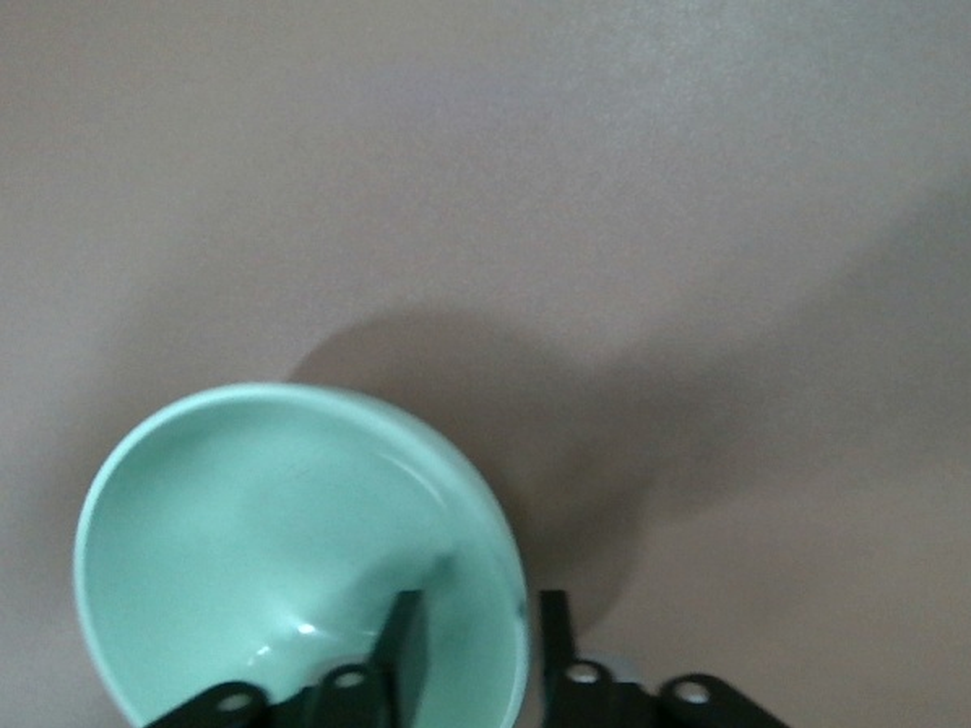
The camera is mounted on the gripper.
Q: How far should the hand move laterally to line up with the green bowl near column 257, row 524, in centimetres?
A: 7.1cm left
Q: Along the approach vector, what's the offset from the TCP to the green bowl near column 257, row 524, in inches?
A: about 1.2in
